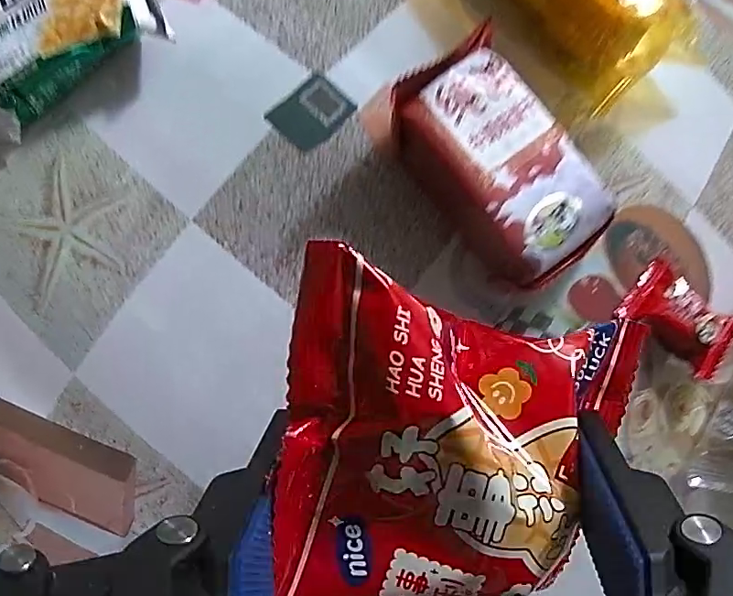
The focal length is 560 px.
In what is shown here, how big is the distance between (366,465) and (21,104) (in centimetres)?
15.2

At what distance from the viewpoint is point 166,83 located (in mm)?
167

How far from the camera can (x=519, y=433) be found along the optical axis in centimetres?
9.7

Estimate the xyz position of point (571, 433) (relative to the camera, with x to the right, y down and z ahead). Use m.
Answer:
(0.038, 0.026, 0.099)

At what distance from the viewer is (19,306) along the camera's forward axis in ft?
0.511

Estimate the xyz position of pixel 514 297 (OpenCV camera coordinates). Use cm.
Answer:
(4.7, 0.0, 17.3)

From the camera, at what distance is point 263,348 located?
164mm

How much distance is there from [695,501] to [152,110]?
236 mm

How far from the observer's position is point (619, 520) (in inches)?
3.03

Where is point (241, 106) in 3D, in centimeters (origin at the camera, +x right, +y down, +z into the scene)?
(-4.1, -6.0, 16.9)

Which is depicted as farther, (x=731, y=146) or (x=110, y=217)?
(x=731, y=146)

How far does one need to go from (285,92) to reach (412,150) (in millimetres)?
48

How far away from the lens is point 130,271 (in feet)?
0.529

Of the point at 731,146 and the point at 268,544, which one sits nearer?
the point at 268,544

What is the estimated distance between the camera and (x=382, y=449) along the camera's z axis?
0.307ft

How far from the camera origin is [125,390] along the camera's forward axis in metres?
0.158

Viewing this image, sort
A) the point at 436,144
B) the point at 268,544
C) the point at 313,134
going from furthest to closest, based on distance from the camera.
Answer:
the point at 313,134 > the point at 436,144 > the point at 268,544

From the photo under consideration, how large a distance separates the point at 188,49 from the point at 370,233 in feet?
0.289

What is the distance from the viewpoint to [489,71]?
154mm

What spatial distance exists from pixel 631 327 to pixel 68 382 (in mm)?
160

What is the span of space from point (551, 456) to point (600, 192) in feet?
0.298

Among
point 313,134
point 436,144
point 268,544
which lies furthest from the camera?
point 313,134
